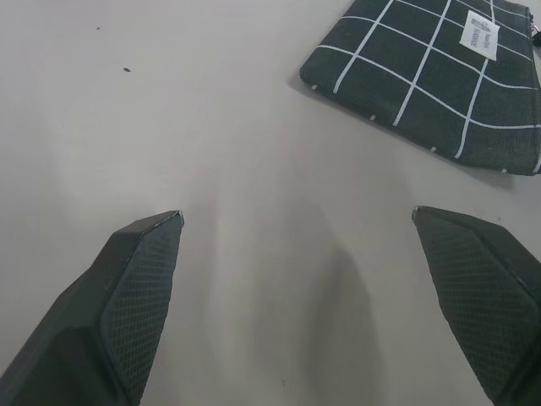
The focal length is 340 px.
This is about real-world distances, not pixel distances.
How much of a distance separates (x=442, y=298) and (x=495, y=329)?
0.068ft

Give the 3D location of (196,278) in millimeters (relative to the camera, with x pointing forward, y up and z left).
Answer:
(106, -24, 24)

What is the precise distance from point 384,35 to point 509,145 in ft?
0.27

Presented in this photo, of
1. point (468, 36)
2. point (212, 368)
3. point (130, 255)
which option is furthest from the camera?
point (468, 36)

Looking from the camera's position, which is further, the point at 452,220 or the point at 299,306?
the point at 299,306

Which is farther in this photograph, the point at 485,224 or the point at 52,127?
the point at 52,127

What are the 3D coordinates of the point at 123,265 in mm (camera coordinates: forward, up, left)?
(64, -12, 28)

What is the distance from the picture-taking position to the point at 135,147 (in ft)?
0.41

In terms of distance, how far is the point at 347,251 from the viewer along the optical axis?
0.394 ft

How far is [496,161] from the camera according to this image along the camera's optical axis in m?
0.16

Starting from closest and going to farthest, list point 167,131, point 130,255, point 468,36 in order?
point 130,255
point 167,131
point 468,36

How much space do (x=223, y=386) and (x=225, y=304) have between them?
2.3 centimetres

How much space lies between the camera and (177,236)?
0.304ft

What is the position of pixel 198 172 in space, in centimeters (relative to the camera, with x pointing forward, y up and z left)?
(12.6, 1.1, 2.7)

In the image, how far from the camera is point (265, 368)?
97mm

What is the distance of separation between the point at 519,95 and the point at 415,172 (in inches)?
3.20

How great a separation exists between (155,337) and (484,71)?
0.671 ft

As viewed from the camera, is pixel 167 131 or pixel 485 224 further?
pixel 167 131

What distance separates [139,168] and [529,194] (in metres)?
0.18

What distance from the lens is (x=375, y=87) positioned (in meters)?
0.16

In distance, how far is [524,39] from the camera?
0.696 feet

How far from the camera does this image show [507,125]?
0.16m

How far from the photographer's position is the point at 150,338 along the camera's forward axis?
0.244 ft
